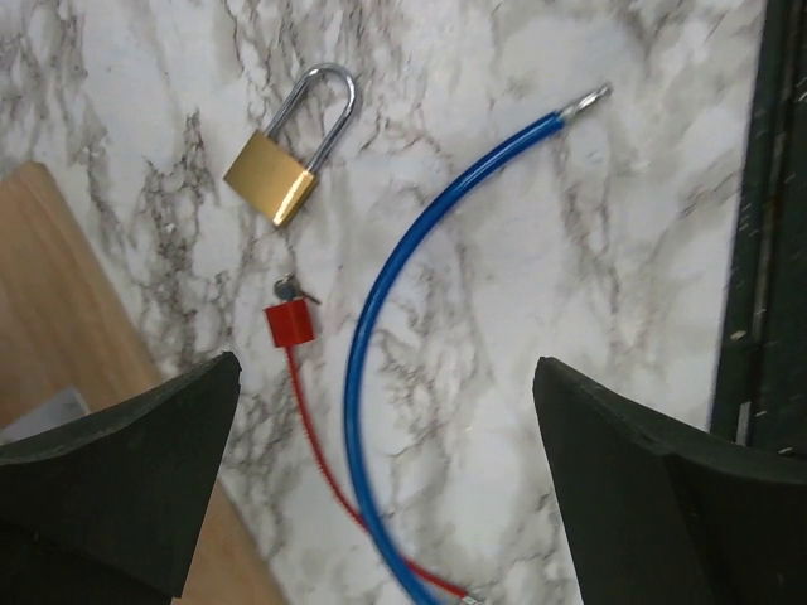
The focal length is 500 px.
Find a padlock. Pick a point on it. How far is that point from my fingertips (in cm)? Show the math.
Where the fingertips would meet: pixel (385, 370), depth ~ 14.9 cm
Padlock: pixel (265, 175), depth ~ 34.9 cm
Ahead = object depth - fingertip depth = 34.9 - 14.9 = 20.0 cm
Right of the fingertips ~ -9.4 cm
Down from the fingertips ~ -11.3 cm
Total distance = sqrt(ahead**2 + right**2 + down**2) = sqrt(20.0**2 + (-9.4)**2 + (-11.3)**2) = 24.8 cm
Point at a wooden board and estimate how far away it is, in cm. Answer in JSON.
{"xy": [68, 334], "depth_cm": 39.9}
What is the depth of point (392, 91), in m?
0.340
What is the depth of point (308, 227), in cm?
36.3
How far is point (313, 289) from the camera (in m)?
0.367
